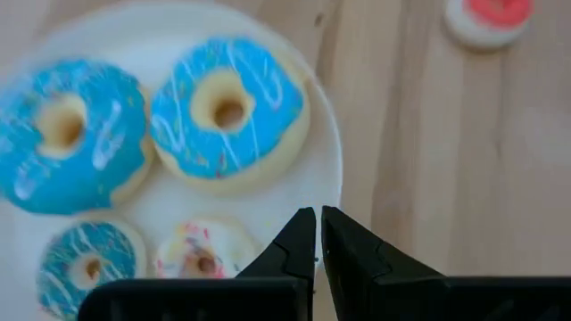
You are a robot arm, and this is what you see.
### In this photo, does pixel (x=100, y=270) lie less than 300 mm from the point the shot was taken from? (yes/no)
yes

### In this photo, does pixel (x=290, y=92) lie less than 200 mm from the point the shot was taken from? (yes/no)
yes

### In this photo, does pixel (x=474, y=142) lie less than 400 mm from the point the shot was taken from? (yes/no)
yes

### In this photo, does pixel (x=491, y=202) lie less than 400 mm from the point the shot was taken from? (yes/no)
yes

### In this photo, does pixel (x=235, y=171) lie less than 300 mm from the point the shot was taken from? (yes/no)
yes

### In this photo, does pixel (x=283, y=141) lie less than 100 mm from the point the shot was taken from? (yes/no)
no

